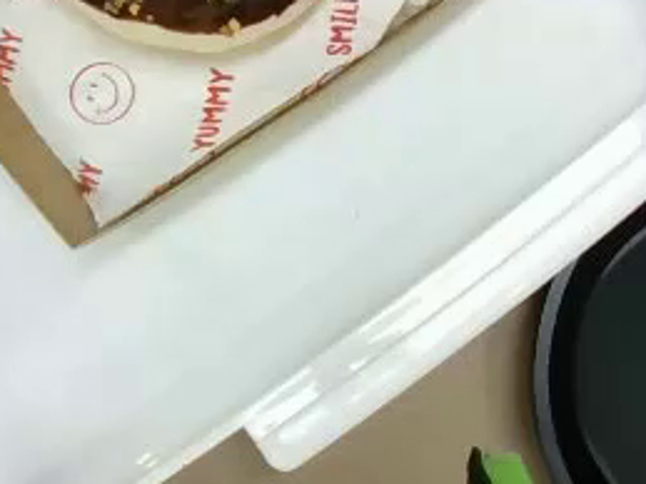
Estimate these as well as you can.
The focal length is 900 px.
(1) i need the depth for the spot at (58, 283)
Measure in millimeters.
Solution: 236 mm
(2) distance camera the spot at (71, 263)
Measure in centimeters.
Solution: 23.7 cm
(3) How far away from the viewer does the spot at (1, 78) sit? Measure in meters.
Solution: 0.239 m
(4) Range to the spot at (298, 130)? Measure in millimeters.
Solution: 240 mm
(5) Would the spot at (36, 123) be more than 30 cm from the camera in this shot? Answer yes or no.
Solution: No
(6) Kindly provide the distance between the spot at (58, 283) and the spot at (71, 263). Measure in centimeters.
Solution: 0.6 cm
